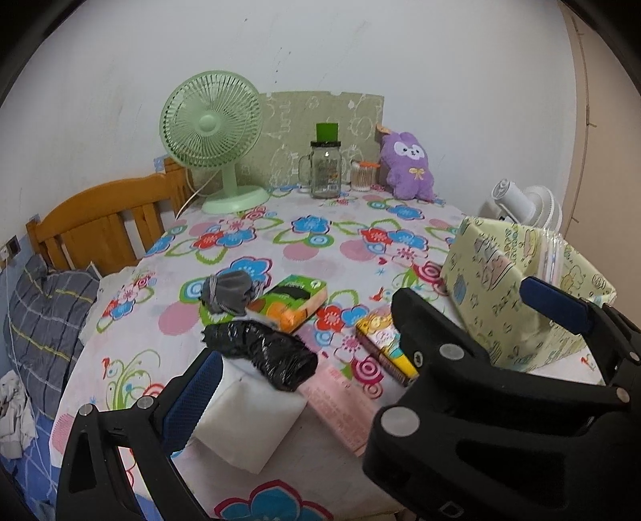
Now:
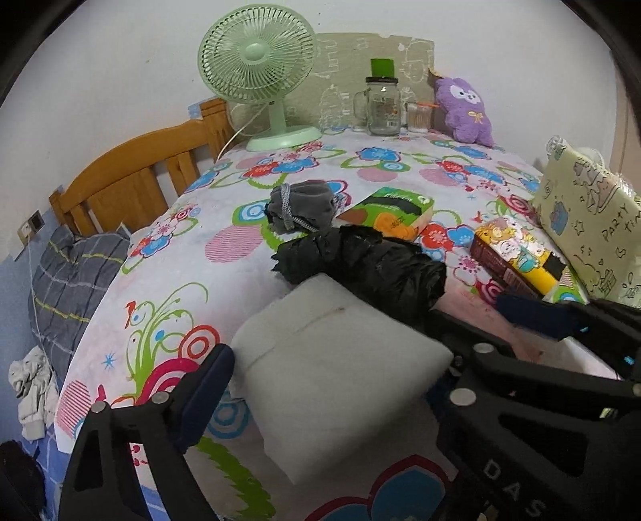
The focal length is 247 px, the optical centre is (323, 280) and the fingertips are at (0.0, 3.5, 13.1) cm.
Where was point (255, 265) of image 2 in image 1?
[192, 340]
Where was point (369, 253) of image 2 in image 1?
[259, 341]
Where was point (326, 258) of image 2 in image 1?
[235, 341]
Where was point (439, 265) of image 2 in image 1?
[309, 353]
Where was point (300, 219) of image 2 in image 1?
[224, 305]
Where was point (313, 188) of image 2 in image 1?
[233, 281]
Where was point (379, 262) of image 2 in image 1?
[266, 348]
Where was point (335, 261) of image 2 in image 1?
[240, 344]
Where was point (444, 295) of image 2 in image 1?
[314, 375]
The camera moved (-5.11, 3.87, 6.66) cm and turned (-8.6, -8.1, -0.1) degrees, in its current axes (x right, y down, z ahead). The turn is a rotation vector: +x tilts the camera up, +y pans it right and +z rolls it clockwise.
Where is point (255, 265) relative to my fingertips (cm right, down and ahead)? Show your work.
Same point in image 1: (192, 340)
Lens distortion: too large to triangulate
Depth ≈ 18.5 cm
Right of the camera = (x − centre x) × depth / focal length = (255 − 323) × 18.5 / 247 = -5.1 cm
Down from the camera = (y − centre y) × depth / focal length = (265 − 280) × 18.5 / 247 = -1.1 cm
From the fingertips = (right, down, depth) − fingertips = (-5.1, -1.1, 18.5) − (0.0, 3.5, 13.1) = (-5.1, -4.6, 5.4) cm
Between the fingers? no
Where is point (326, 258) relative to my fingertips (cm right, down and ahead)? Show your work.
Same point in image 1: (235, 341)
Lens distortion: too large to triangulate
Depth ≈ 13.6 cm
Right of the camera = (x − centre x) × depth / focal length = (326 − 323) × 13.6 / 247 = 0.2 cm
Down from the camera = (y − centre y) × depth / focal length = (258 − 280) × 13.6 / 247 = -1.2 cm
From the fingertips = (right, down, depth) − fingertips = (0.2, -1.2, 13.6) − (0.0, 3.5, 13.1) = (0.2, -4.7, 0.5) cm
Between the fingers? no
